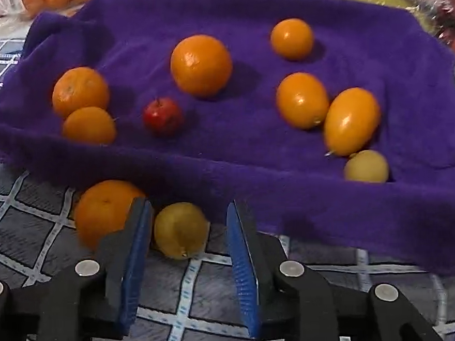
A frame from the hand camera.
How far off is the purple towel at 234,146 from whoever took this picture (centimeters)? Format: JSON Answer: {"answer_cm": 19.4}
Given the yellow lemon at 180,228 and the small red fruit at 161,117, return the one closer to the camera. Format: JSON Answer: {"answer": "yellow lemon"}
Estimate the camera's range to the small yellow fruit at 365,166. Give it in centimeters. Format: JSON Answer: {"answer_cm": 14.8}
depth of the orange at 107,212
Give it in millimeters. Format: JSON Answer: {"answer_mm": 145}
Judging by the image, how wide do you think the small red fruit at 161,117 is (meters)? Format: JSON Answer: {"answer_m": 0.023}
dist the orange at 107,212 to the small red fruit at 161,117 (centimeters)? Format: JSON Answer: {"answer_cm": 7.4}
